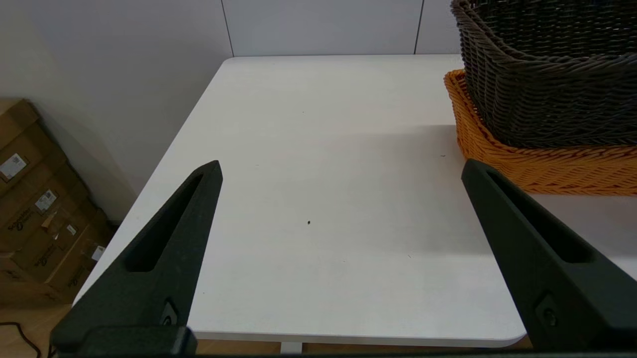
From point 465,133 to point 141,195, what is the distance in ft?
1.342

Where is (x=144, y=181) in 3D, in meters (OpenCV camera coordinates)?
(-0.547, -0.005, 0.973)

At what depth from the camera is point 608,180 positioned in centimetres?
35.0

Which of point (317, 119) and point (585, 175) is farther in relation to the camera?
point (317, 119)

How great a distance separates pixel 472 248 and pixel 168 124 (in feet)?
2.533

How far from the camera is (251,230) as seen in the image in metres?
0.359

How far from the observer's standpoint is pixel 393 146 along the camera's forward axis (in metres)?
0.464

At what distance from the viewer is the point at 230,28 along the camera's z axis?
2.163 ft

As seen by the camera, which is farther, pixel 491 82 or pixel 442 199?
pixel 442 199

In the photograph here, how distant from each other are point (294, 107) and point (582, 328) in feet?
1.692

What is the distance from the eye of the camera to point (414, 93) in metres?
0.573

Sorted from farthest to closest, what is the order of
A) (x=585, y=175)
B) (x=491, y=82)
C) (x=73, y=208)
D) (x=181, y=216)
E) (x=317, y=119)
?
(x=73, y=208) → (x=317, y=119) → (x=585, y=175) → (x=491, y=82) → (x=181, y=216)

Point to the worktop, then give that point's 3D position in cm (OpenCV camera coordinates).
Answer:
[318, 148], at (-0.7, -4.9, 46.2)

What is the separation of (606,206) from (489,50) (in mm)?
255

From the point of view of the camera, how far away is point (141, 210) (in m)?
0.384

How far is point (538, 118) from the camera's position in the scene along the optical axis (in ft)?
1.015

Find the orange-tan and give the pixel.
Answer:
(537, 163)

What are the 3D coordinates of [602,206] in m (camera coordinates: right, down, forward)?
(0.332, 0.028, 0.378)

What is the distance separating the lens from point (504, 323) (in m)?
0.282
